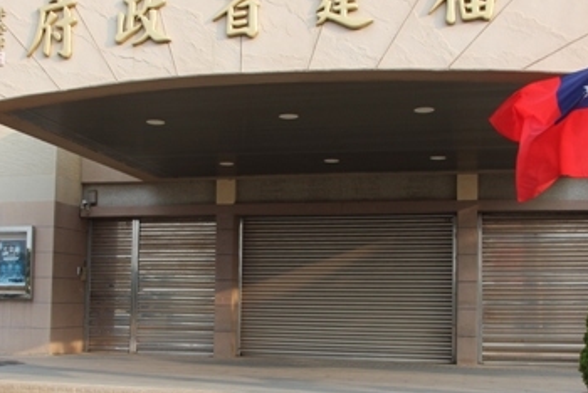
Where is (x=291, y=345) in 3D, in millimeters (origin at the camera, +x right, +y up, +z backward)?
(-50, -2817, -15677)

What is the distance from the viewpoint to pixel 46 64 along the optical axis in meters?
9.34

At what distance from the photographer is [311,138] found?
491 inches

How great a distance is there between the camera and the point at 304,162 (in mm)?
14372

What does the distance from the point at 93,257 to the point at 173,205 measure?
213 centimetres

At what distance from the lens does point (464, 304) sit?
14.8m

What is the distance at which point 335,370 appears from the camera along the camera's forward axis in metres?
12.9

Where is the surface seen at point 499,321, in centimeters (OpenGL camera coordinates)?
(363, -222, -1483)

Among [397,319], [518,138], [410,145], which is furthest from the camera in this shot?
[397,319]

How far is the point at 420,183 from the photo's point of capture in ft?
50.1

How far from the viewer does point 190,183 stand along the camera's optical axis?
53.3ft

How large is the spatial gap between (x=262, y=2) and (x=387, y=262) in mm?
7701

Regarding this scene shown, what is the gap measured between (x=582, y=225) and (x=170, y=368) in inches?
298

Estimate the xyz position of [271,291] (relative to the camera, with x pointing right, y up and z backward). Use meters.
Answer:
(-0.44, -1.83, -15.96)

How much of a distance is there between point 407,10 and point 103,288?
1033cm

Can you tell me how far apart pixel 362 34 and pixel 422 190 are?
7115 millimetres

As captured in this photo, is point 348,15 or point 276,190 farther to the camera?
point 276,190

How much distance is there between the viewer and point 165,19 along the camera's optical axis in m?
9.07

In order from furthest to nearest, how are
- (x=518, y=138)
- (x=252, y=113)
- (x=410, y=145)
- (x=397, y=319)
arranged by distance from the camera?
(x=397, y=319)
(x=410, y=145)
(x=252, y=113)
(x=518, y=138)

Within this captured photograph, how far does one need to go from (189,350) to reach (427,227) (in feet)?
16.9

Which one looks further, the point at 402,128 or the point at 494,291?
the point at 494,291

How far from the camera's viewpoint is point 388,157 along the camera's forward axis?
45.5 feet
